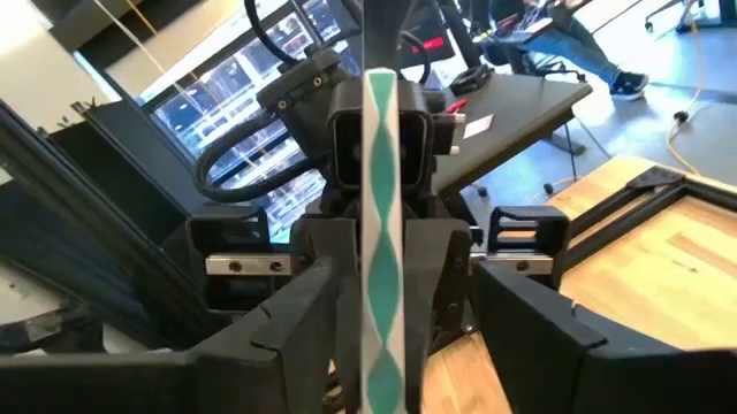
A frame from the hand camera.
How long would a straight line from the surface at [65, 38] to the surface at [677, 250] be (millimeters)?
about 4199 millimeters
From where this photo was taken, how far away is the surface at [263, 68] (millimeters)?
about 3529 millimeters
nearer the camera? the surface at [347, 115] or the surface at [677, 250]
the surface at [347, 115]
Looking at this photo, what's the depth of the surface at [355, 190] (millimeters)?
about 190 millimeters
